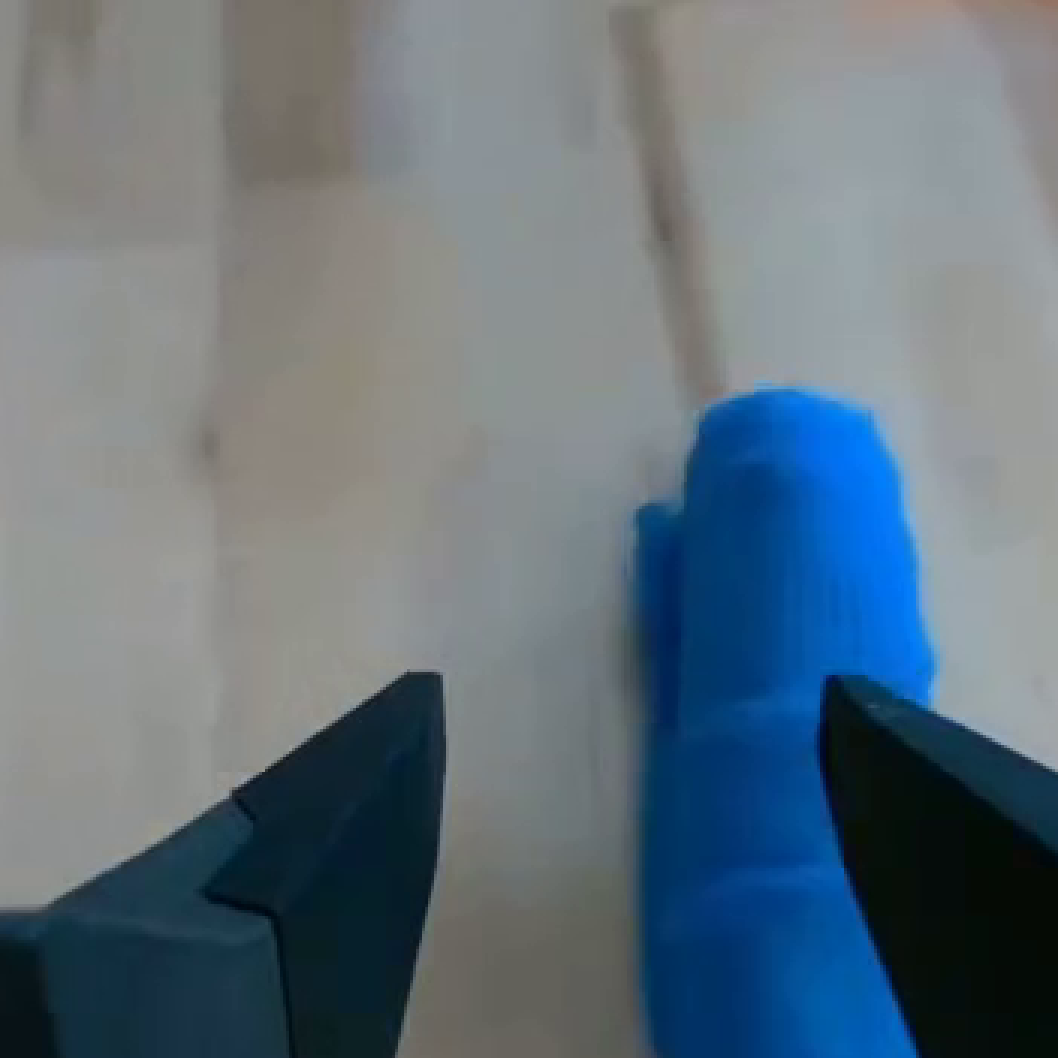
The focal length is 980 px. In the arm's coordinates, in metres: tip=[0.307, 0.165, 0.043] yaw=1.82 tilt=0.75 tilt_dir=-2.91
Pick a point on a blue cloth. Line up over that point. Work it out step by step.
Blue cloth: pixel (776, 562)
Spot straight below the gripper: (607, 786)
Gap right in the image ~ 0.023 m
Gap up in the image ~ 0.028 m
Image right, in the arm's axes = (cos(yaw), sin(yaw)) = (cos(1.82), sin(1.82)) = (-0.247, 0.969)
Image up, in the arm's axes = (-sin(yaw), cos(yaw)) = (-0.969, -0.247)
Move = gap right * image right + gap up * image up = 0.023 * (-0.247, 0.969) + 0.028 * (-0.969, -0.247) = (-0.033, 0.015) m
Goal = tip + move = (0.307, 0.165) + (-0.033, 0.015) = (0.274, 0.180) m
Length of the move = sqrt((-0.033)**2 + 0.015**2) = 0.036 m
Lined up before the move (within 0.02 m)? 0.036 >= 0.02, so no
